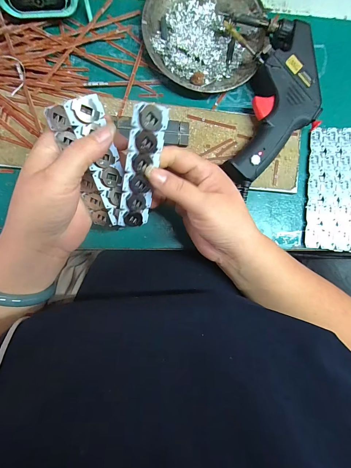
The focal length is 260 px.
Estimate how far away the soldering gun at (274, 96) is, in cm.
29.3
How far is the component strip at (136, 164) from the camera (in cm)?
21.7
